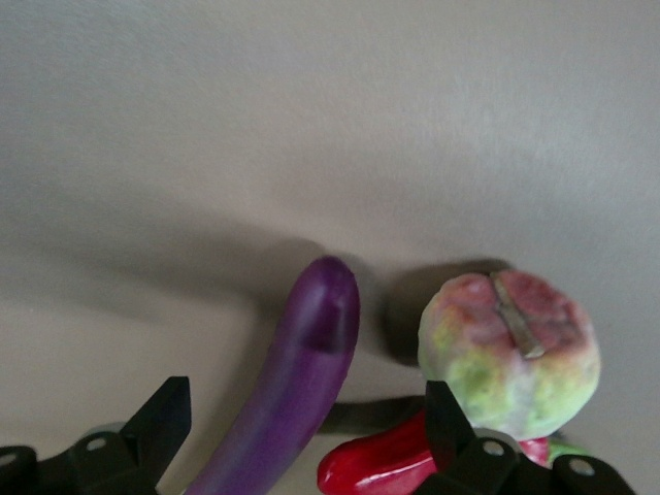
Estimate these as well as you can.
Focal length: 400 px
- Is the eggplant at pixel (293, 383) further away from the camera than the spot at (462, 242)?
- no
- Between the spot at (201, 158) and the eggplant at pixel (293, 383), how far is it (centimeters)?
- 10.8 cm
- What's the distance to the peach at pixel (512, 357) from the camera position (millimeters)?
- 156 mm
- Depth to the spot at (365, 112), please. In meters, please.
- 0.176 m
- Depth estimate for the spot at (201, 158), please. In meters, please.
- 0.178 m
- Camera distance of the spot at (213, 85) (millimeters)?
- 168 mm
